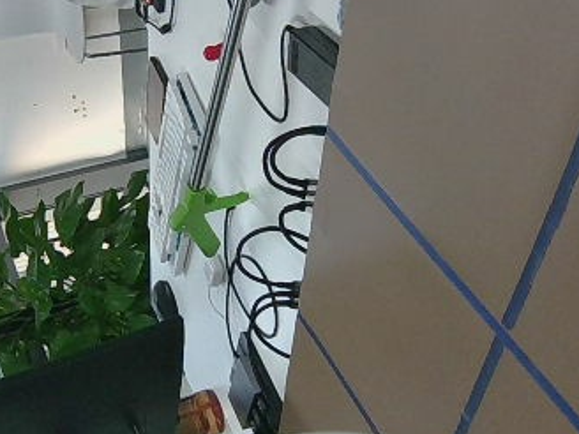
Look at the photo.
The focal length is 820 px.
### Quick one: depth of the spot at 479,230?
about 55.4cm

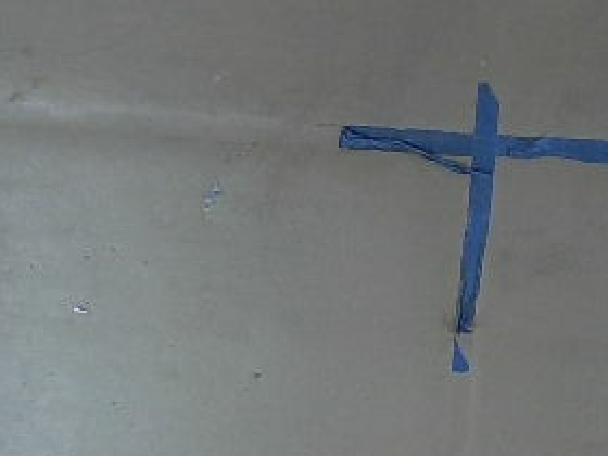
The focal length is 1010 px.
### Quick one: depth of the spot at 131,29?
about 45.3cm

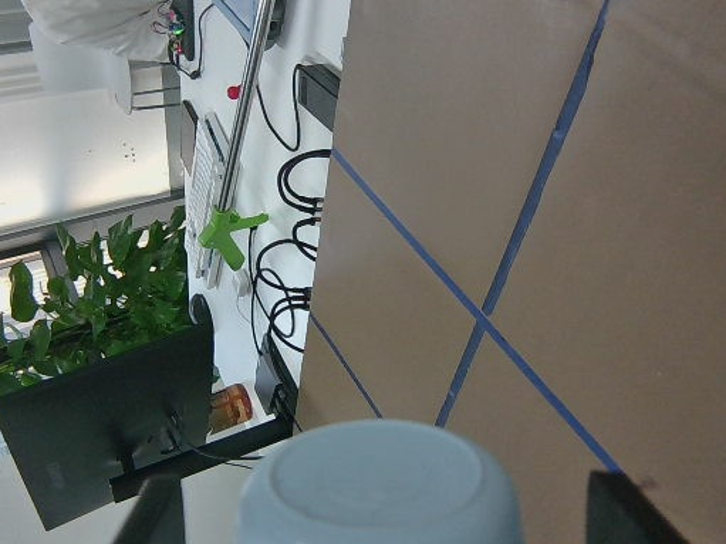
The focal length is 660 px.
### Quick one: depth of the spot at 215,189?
about 114.4cm

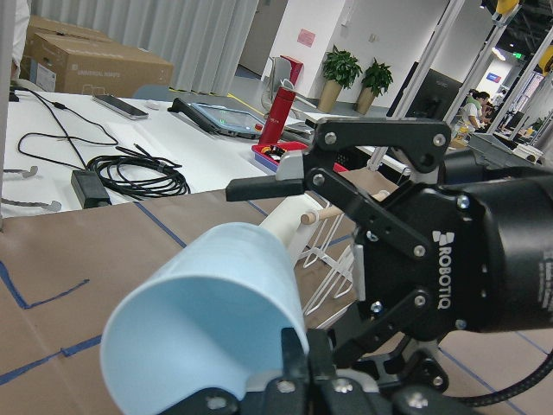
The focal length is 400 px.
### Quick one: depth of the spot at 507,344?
about 74.6cm

